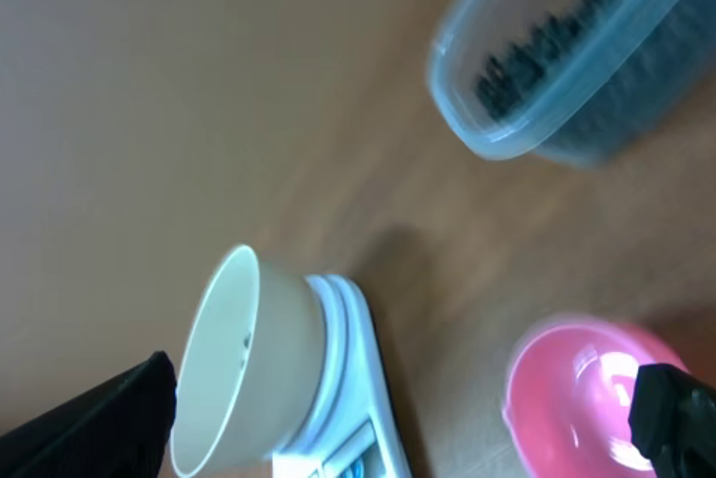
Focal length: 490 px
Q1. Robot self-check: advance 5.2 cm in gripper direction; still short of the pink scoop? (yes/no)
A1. Yes

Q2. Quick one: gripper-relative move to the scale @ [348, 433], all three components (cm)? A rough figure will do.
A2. 4 left; 20 down; 16 forward

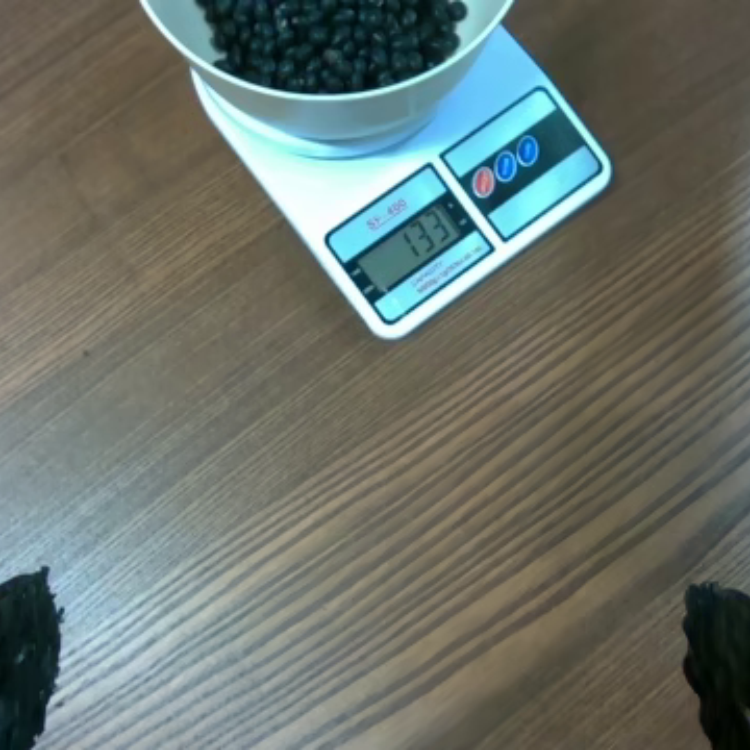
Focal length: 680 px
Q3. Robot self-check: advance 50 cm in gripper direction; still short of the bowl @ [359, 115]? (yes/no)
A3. No

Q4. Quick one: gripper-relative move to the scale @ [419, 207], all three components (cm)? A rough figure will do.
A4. 2 right; 0 up; 27 forward

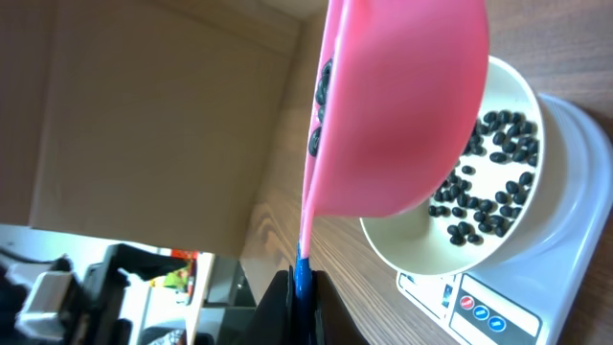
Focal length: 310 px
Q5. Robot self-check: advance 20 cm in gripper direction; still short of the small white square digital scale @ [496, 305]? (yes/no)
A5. No

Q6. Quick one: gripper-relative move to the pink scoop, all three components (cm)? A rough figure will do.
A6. 2 right; 7 up; 0 forward

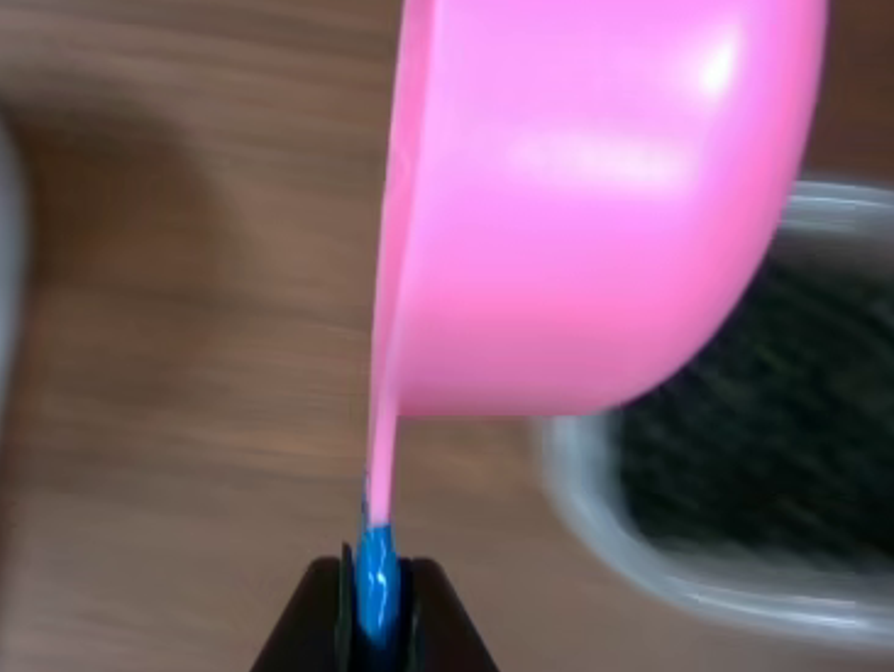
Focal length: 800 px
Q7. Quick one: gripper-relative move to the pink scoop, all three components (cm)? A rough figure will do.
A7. 2 right; 7 up; 1 forward

